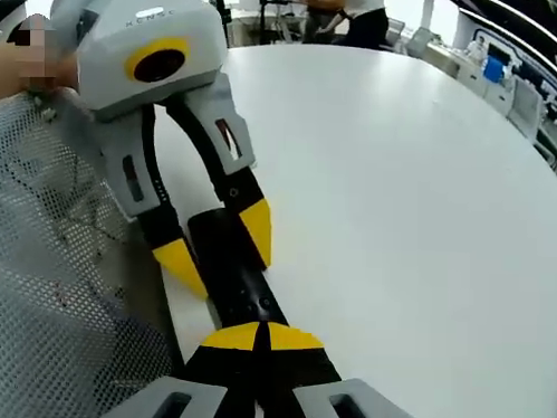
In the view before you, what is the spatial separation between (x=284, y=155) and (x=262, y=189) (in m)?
0.055

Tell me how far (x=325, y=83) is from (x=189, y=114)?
1.183 ft

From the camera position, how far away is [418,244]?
18.8cm

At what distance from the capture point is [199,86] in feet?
0.399

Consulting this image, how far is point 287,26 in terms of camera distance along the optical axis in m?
1.667

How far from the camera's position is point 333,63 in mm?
509

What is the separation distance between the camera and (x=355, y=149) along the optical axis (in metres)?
0.267

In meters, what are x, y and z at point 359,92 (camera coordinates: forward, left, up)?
(0.389, -0.158, 0.219)

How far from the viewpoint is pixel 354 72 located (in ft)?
1.552

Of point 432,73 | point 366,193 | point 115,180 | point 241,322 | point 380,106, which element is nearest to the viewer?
point 115,180

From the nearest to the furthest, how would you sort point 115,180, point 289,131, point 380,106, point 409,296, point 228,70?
point 115,180 → point 409,296 → point 289,131 → point 380,106 → point 228,70

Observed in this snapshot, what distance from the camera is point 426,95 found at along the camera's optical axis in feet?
1.467

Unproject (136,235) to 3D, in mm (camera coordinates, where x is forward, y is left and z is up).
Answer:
(172, 119, -22)

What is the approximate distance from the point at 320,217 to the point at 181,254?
12.0 centimetres

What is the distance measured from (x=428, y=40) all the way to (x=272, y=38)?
177.8cm

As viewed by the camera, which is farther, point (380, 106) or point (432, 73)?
point (432, 73)

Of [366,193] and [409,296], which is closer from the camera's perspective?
[409,296]

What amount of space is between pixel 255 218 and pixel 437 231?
0.598 ft

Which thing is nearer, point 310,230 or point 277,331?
point 277,331

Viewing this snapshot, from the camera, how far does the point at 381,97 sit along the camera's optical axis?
384mm

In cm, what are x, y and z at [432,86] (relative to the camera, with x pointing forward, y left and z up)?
(52.0, -46.6, 35.8)

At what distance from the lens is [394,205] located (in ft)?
0.708

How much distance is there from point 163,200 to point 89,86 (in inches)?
3.05
